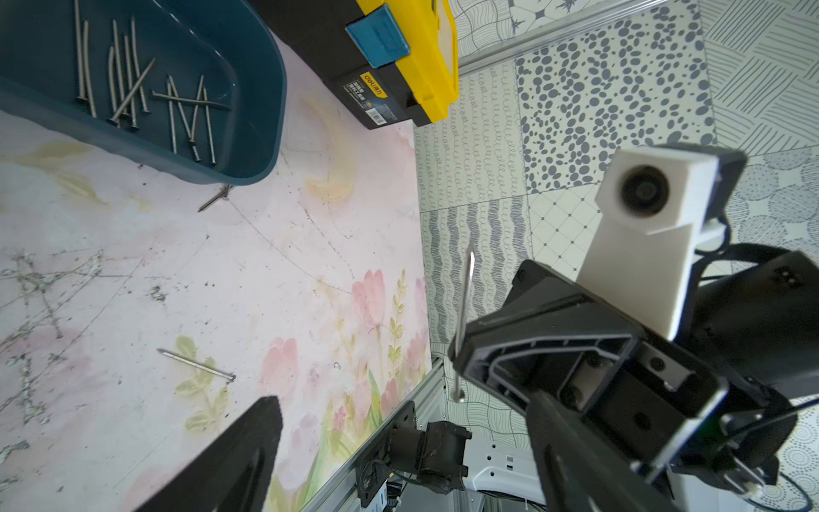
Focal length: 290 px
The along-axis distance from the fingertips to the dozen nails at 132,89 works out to 7.7 in.
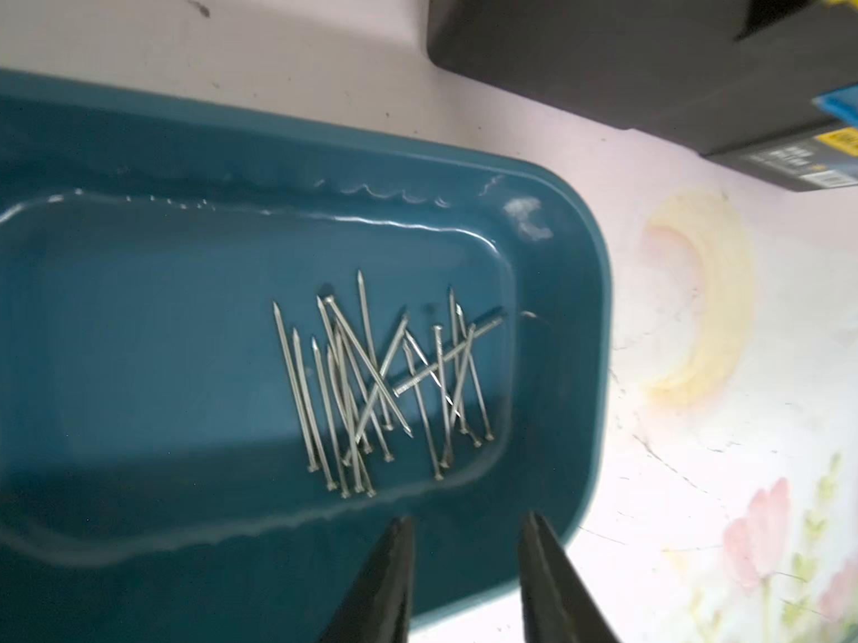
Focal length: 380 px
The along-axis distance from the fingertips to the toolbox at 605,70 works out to 5.1 in.
